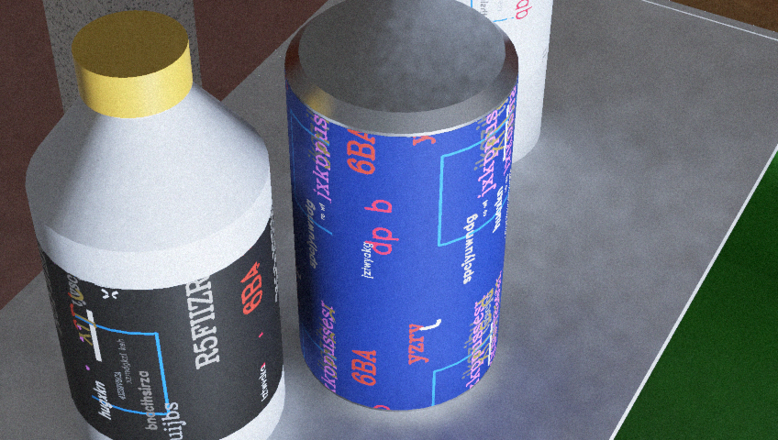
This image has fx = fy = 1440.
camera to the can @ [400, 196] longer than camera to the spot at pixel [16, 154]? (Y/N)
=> N.
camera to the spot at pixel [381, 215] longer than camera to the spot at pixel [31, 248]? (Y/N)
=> N.
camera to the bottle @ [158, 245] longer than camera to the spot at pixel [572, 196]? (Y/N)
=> N.
